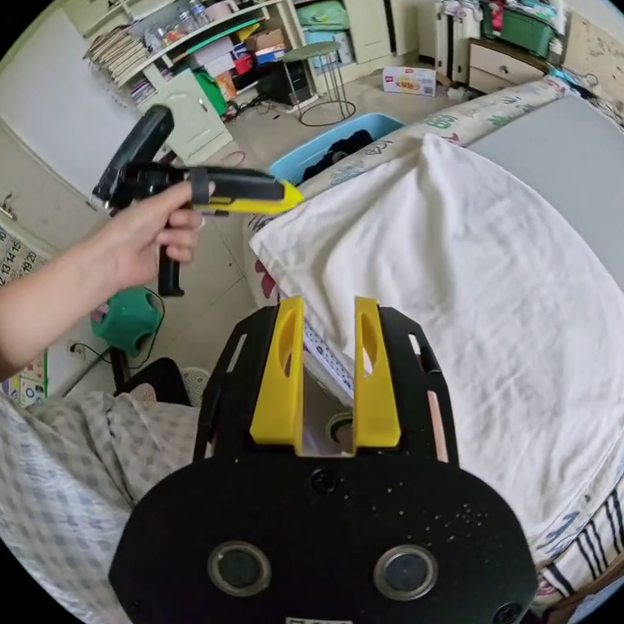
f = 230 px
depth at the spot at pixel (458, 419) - 174 mm.
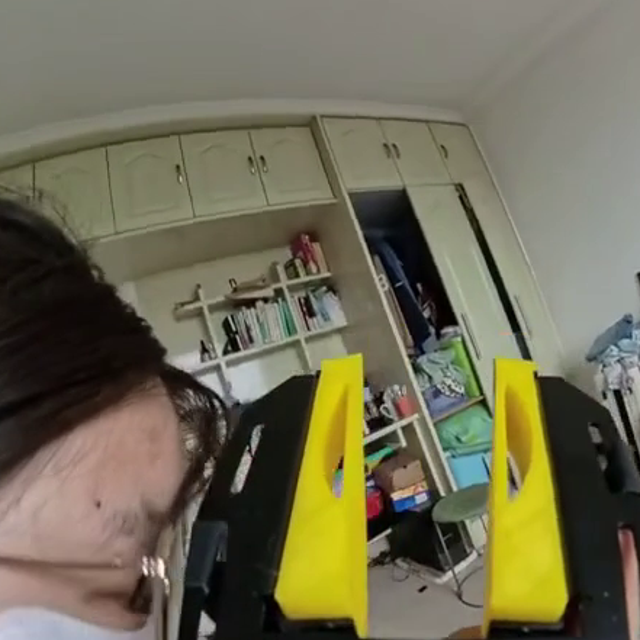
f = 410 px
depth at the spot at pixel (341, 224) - 2503 mm.
